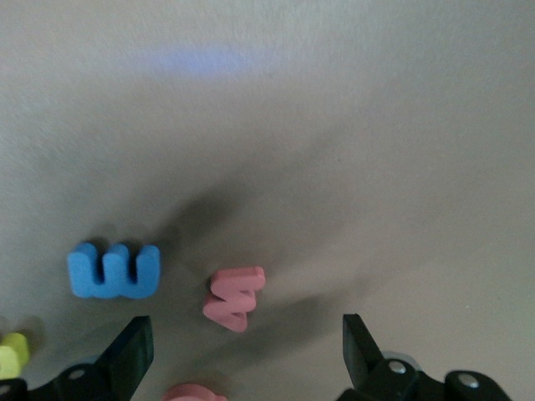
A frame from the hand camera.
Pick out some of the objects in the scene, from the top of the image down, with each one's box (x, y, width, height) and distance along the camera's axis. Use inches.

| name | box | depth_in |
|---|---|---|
| blue foam letter | [68, 243, 92, 56] | 5.6 |
| pink foam letter | [203, 266, 62, 66] | 6.1 |

